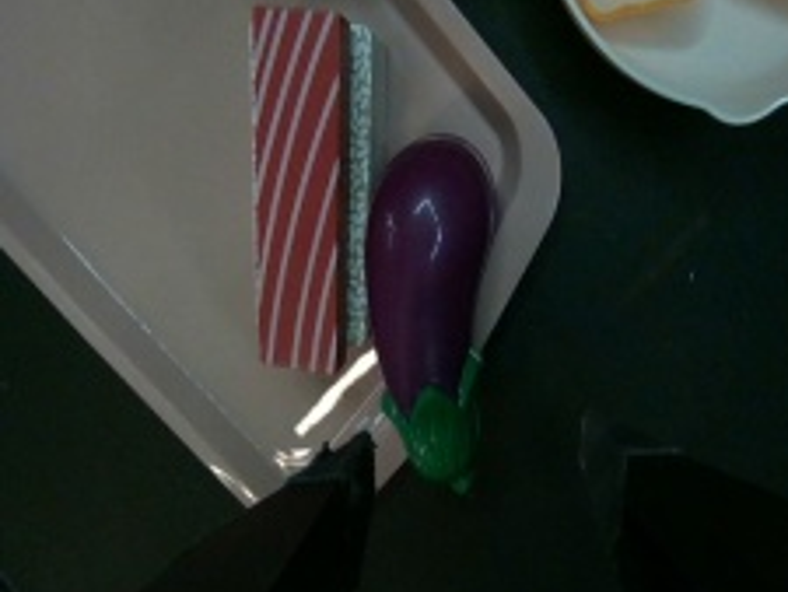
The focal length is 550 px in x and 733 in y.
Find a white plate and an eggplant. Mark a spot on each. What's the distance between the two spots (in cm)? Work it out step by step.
White plate: pixel (761, 36), depth ≈ 15.9 cm
Eggplant: pixel (436, 208), depth ≈ 15.9 cm
Offset in the image plane ≈ 10.2 cm
Depth offset = 15.9 - 15.9 = 0.0 cm
Total distance = sqrt(offset in the image plane^2 + depth offset^2) = sqrt(10.2^2 + 0.0^2) = 10.2 cm
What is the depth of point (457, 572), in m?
0.219
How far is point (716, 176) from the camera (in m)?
0.179
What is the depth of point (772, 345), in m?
0.186
